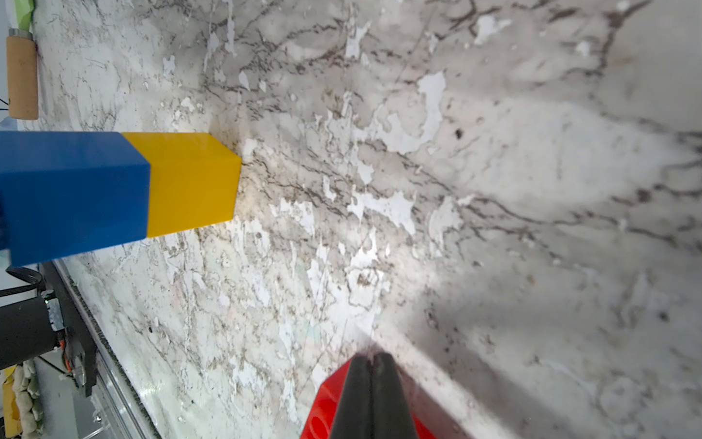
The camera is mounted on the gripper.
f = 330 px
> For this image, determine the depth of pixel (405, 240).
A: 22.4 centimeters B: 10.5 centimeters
B: 10.5 centimeters
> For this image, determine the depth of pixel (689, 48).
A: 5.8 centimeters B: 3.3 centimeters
A: 5.8 centimeters
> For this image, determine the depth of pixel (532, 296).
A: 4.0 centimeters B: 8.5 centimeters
B: 8.5 centimeters
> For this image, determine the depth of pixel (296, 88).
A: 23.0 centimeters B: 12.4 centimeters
B: 12.4 centimeters
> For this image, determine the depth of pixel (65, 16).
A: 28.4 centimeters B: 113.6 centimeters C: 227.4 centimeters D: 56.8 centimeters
A: 28.4 centimeters
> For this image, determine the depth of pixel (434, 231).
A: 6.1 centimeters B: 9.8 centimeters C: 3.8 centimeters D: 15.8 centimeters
B: 9.8 centimeters
